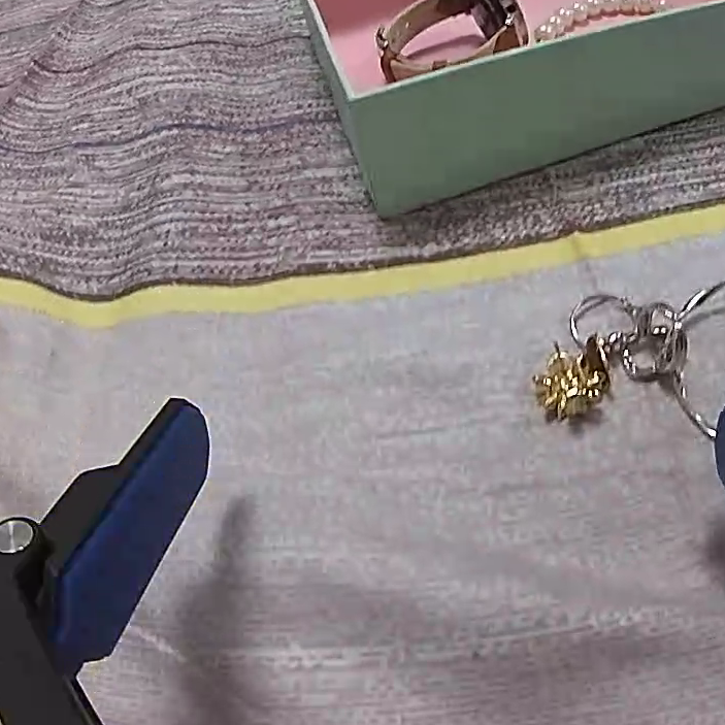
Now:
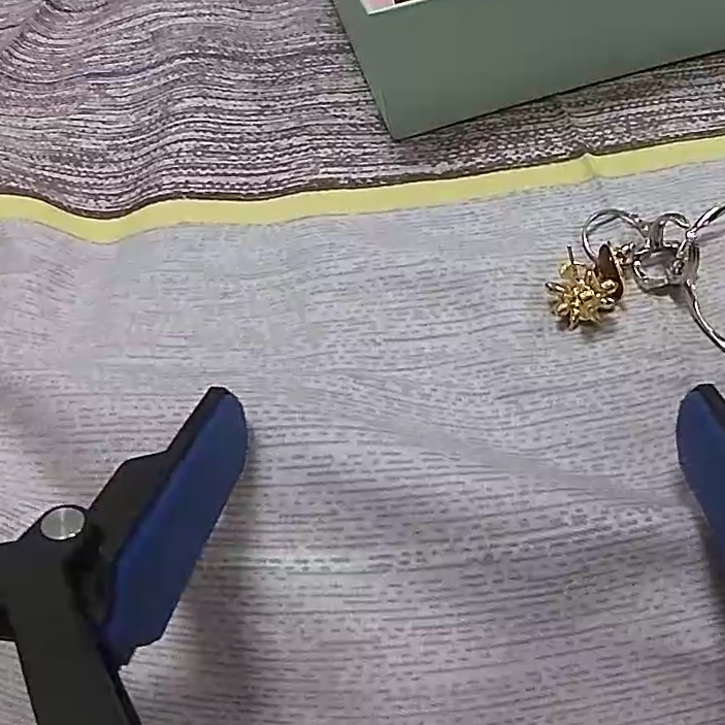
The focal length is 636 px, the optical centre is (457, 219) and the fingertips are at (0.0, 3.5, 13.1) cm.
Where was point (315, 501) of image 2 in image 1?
[305, 602]
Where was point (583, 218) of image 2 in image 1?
[571, 303]
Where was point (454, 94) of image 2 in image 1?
[441, 171]
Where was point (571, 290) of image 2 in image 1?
[558, 383]
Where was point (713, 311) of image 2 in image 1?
[702, 398]
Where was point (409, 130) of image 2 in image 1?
[397, 208]
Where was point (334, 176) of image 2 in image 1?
[322, 261]
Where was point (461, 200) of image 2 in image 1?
[449, 286]
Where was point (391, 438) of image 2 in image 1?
[381, 543]
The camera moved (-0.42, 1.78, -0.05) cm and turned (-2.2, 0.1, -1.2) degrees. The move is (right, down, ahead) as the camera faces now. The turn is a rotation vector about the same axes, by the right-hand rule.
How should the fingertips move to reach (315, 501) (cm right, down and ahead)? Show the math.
Same point in image 1: (305, 602)
Lens distortion: too large to triangulate
Estimated depth ≈ 11.1 cm
Right of the camera ≈ -2.7 cm
Down from the camera ≈ 5.4 cm
Offset = (right, down, depth) − fingertips = (-2.7, 5.4, 11.1) − (0.0, 3.5, 13.1) = (-2.7, 1.9, -2.0) cm
Between the fingers? maybe
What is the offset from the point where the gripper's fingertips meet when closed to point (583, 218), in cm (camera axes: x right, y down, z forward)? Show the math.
Same point in image 1: (571, 303)
Lens distortion: small
Corrected for the turn = (571, 303) rotated by (2.2, -0.1, 1.2) degrees = (568, 281)
Disparity in y = 281 − 218 = 63 px
Pixels from centre = 281 − 219 = 62 px
Depth = (focal length × move down − pixels from centre × move ahead) / disparity = (636 × 1.78 − 62 × (-0.05)) / 63 = (1132.08 − (-3.1)) / 63 = 1135.18 / 63 = 18.0 cm
Right of the camera = (x − centre x) × depth / focal length = (583 − 457) × 18.0 / 636 = 3.6 cm
Down from the camera = (y − centre y) × depth / focal length = (218 − 219) × 18.0 / 636 = 0.0 cm
Offset = (right, down, depth) − fingertips = (3.6, 0.0, 18.0) − (0.0, 3.5, 13.1) = (3.6, -3.5, 4.9) cm
Between the fingers? no
